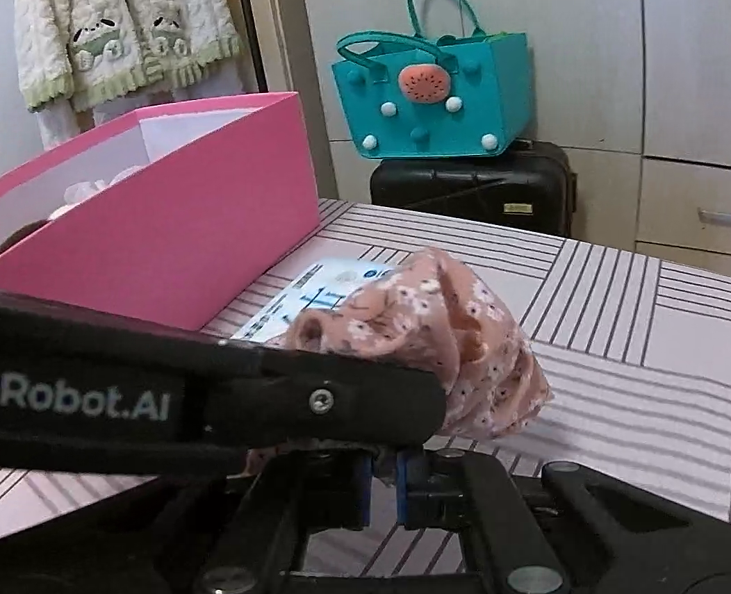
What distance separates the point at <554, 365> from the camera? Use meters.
0.248
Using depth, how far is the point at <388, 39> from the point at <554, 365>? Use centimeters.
60.6
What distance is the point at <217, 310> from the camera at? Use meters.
0.329
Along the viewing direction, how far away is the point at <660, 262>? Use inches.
12.2
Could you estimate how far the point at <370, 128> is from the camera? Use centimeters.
92.5
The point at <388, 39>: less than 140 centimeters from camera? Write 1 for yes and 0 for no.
1
